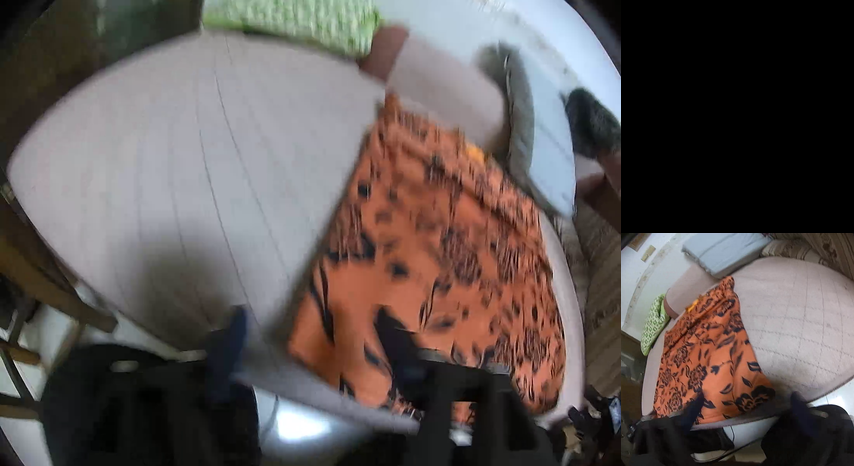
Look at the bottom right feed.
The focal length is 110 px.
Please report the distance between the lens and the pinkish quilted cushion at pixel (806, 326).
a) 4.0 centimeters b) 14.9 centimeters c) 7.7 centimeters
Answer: b)
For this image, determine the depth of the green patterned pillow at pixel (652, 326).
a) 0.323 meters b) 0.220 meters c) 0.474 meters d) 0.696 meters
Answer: d)
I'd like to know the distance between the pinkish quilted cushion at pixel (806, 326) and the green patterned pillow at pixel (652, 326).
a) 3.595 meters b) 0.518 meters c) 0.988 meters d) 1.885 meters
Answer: c)
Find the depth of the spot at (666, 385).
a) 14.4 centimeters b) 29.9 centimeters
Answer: b)
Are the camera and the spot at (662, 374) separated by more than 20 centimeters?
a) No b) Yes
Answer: b)
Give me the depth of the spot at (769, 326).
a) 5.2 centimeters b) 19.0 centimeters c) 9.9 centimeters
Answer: b)
